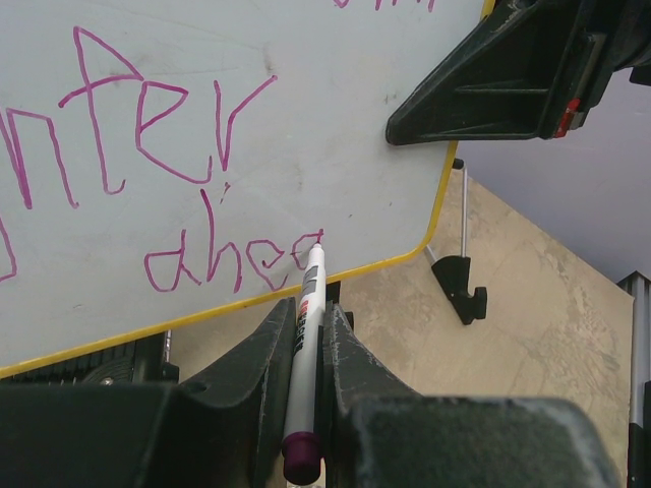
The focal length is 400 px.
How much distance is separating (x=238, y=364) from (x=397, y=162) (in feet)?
0.495

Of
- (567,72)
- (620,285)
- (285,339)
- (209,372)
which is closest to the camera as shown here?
(209,372)

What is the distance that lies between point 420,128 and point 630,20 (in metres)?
0.100

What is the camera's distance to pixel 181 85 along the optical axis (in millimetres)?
141

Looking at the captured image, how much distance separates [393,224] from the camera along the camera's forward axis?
0.232 metres

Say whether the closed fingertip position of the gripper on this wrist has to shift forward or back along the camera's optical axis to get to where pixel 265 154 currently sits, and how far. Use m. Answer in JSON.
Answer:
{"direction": "forward", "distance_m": 0.022}

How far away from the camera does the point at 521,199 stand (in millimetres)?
598

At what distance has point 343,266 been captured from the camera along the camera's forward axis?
234 mm

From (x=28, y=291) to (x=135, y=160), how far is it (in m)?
0.071

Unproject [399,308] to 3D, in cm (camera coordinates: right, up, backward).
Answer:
(6.3, -5.8, -37.3)

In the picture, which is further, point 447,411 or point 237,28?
point 237,28

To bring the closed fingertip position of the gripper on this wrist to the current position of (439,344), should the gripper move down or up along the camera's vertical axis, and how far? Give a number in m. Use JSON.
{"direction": "down", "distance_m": 0.065}

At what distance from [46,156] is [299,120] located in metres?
0.094

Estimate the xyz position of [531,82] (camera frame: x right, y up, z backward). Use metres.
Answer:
(0.100, 0.082, -0.196)

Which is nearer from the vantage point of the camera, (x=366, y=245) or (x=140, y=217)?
(x=140, y=217)

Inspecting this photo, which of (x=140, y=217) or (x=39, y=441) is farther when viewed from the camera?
(x=140, y=217)

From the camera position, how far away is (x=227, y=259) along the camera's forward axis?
0.194 m

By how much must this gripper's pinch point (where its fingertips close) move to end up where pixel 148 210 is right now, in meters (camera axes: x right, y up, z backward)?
(-0.067, 0.039, -0.013)

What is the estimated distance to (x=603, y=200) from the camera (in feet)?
1.775

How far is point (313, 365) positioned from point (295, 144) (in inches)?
4.01

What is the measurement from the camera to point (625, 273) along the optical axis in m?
0.574

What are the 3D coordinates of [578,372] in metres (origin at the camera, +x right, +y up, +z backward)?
(0.255, -0.130, -0.407)

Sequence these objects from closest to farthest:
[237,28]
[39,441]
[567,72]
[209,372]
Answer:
[39,441] → [209,372] → [237,28] → [567,72]

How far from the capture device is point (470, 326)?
392mm

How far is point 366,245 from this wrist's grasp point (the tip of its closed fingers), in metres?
0.092

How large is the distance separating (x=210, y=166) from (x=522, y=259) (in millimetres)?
443

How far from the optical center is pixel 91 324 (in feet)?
0.588
